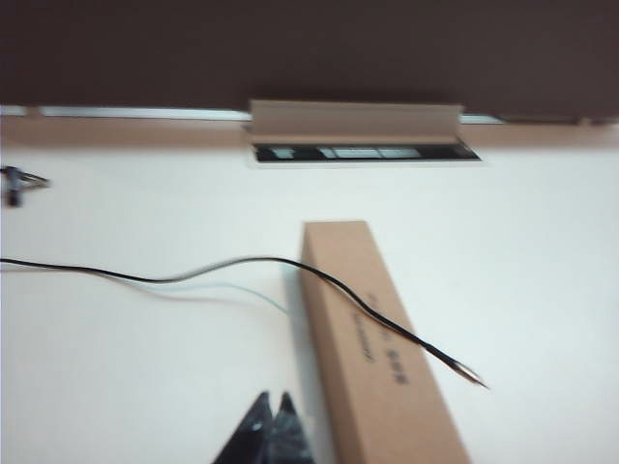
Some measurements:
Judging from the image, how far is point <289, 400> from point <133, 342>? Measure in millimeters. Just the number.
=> 145
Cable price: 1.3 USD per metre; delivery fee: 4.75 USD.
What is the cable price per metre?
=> The cable price is 1.3 USD per metre.
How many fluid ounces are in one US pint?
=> There are 16 US fluid ounces in one US pint.
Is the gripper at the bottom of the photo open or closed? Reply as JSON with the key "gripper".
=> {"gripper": "closed"}
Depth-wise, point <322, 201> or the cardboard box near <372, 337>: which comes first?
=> cardboard box near <372, 337>
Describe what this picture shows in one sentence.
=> A long brown cardboard box sits on a white surface with a thin black cable running across it, and dark gripper tips show at the bottom edge.
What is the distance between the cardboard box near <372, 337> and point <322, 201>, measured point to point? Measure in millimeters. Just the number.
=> 287
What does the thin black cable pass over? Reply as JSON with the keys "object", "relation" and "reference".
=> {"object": "black cable", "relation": "over", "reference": "cardboard box"}
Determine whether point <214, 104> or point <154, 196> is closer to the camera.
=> point <154, 196>
